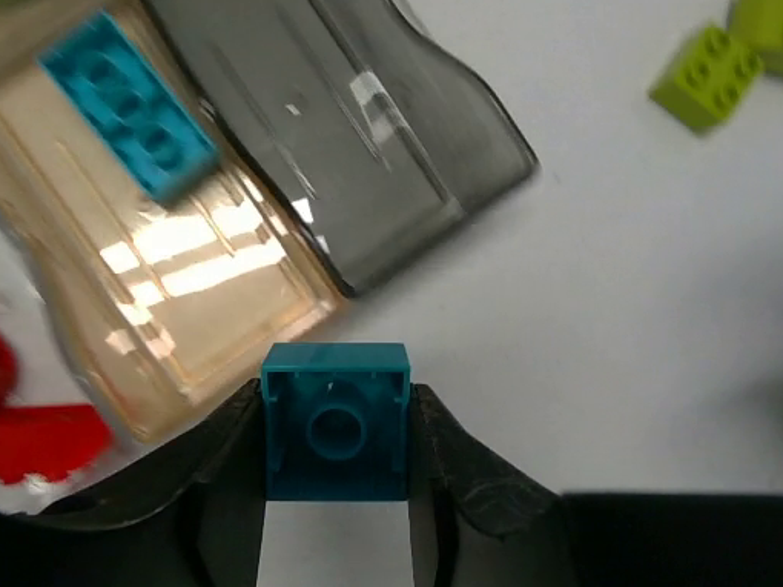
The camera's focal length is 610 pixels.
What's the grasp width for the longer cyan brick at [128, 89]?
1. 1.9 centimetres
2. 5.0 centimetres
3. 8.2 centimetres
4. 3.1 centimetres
4.
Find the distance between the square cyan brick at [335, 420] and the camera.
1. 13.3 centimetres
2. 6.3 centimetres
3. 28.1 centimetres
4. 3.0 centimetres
1.
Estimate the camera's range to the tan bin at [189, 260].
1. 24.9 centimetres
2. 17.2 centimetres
1.
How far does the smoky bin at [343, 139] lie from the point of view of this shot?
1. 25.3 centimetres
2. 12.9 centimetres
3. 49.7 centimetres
1.
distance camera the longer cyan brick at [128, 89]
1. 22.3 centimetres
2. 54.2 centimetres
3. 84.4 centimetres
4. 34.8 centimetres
1.
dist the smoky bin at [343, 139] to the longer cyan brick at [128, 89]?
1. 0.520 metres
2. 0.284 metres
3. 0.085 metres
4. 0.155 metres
3.
